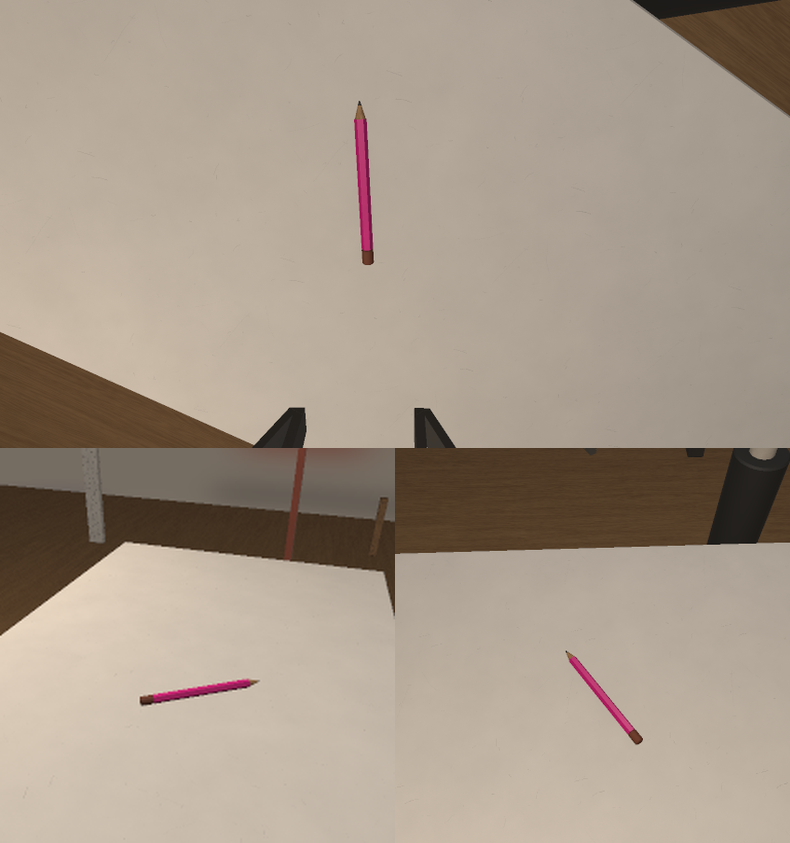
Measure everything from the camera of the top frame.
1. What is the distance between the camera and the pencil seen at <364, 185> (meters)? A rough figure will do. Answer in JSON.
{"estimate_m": 0.41}
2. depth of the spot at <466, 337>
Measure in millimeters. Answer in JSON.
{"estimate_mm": 469}
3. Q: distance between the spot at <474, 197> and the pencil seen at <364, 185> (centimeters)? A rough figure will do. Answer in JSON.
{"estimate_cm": 10}
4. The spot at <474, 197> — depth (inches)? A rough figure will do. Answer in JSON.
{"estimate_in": 17}
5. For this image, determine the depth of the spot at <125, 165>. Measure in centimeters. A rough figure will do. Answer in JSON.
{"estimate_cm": 41}
